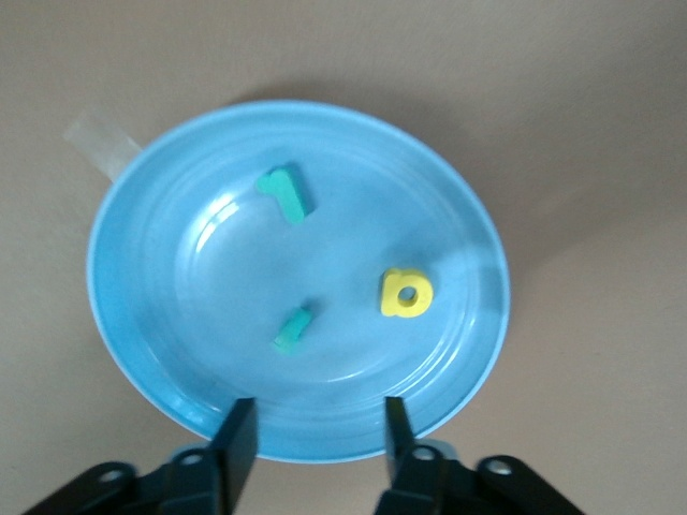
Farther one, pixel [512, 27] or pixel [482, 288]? Pixel [482, 288]
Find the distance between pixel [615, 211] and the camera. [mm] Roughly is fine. Roughly 197 mm
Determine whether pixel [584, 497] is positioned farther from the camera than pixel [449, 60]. Yes
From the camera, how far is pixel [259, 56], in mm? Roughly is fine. Roughly 171 mm
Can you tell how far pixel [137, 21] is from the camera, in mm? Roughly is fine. Roughly 167 mm
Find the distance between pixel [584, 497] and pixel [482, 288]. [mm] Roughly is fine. Roughly 202 mm
